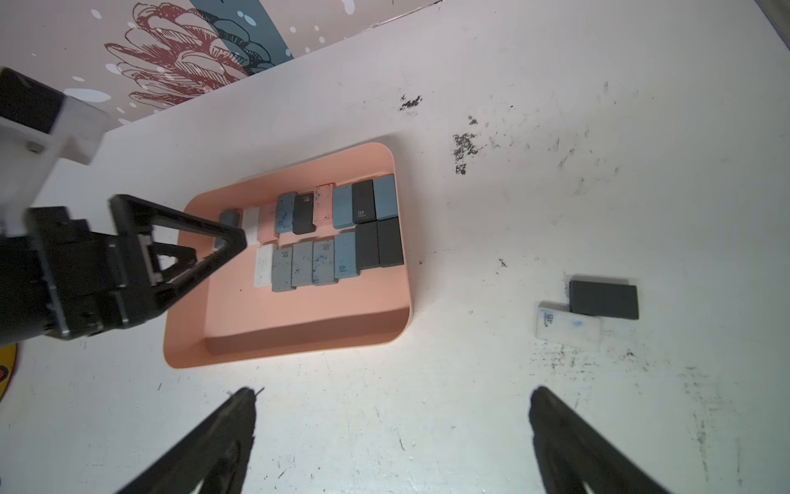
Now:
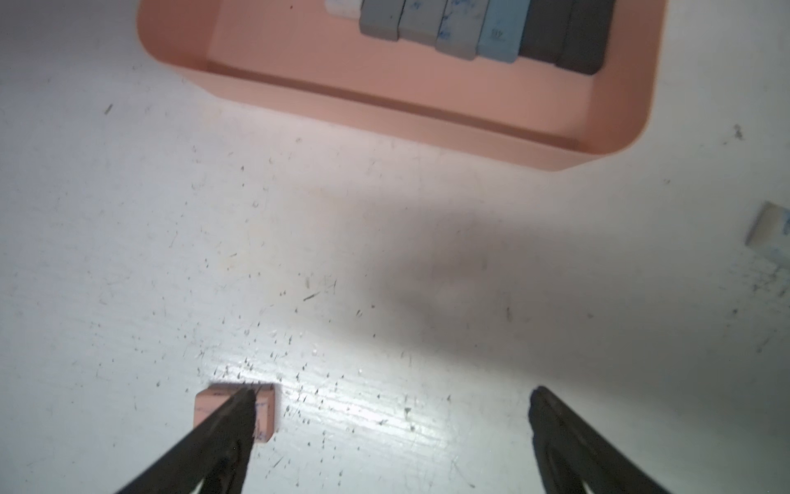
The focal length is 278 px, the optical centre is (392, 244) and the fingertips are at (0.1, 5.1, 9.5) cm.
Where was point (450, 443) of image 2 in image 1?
out of view
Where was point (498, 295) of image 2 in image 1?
[391, 432]
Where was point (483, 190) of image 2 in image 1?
[364, 360]
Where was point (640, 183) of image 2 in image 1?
[454, 319]
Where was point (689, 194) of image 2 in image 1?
[487, 315]
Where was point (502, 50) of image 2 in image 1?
[347, 275]
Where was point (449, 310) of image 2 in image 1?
[364, 454]
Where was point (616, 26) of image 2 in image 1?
[403, 235]
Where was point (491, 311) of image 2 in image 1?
[391, 446]
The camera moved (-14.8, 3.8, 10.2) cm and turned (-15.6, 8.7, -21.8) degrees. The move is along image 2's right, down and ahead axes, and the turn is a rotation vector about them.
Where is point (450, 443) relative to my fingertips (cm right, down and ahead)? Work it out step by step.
In image 1: out of view, so can't triangulate
Depth ≈ 16.3 cm
Right of the camera ≈ 3.4 cm
Down from the camera ≈ 10.9 cm
Offset = (right, down, depth) - fingertips = (3.4, 10.9, 16.3) - (0.1, 5.1, 9.5) = (3.3, 5.8, 6.8) cm
Would closing now pinch that exact spot? no
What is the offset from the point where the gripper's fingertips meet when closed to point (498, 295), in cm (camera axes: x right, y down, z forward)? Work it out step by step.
In image 1: (391, 432)
Lens distortion: small
Without the rotation = (391, 432) rotated by (15.6, -8.7, 21.8) degrees = (302, 322)
Shift in x = 302 - 498 = -196 px
Pixels from centre = 302 - 392 = -90 px
Depth = (focal length · move right - pixels from centre · move ahead) / shift = (278 · (-14.8) - (-90) · 10.2) / (-196) = (-4114.4 - (-918)) / (-196) = -3196.4 / (-196) = 16.3 cm
Right of the camera ≈ 6.2 cm
Down from the camera ≈ 2.8 cm
Offset = (right, down, depth) - fingertips = (6.2, 2.8, 16.3) - (0.1, 5.1, 9.5) = (6.1, -2.3, 6.8) cm
Would closing now pinch that exact spot? no
